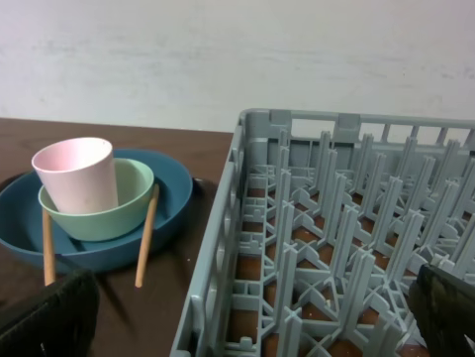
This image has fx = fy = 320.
Q1. Relative to my fingertips, how far to the side is the dark blue plate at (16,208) in millimetres? Format: JSON Use signs: + is right.
A1. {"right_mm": -252}

Q2. Please say distance from gripper finger tip until the pink cup. (in millimetres) Format: JSON
A2. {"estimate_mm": 261}

Q3. Give me the range from the camera to the dark blue plate. (in millimetres) Format: JSON
A3. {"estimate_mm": 341}

